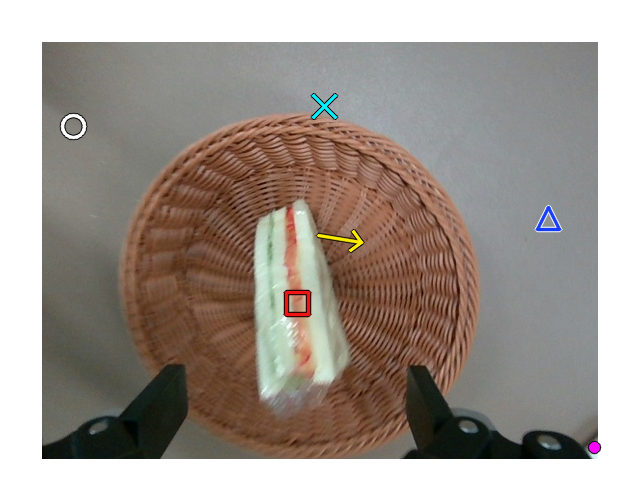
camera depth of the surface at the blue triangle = 12.9 inches
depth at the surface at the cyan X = 12.8 inches
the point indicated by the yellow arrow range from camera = 12.9 inches
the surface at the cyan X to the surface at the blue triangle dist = 8.7 inches
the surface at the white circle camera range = 13.7 inches
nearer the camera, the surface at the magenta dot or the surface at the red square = the surface at the red square
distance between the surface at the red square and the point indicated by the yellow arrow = 3.8 inches
